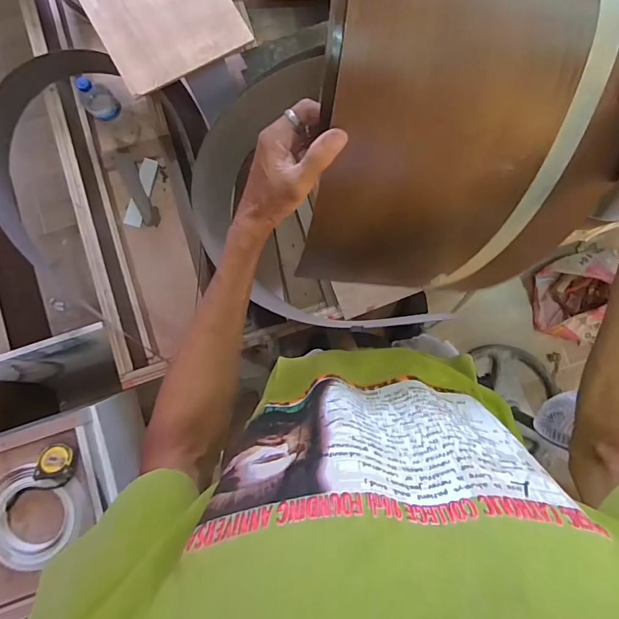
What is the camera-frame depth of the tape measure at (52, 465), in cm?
87.6
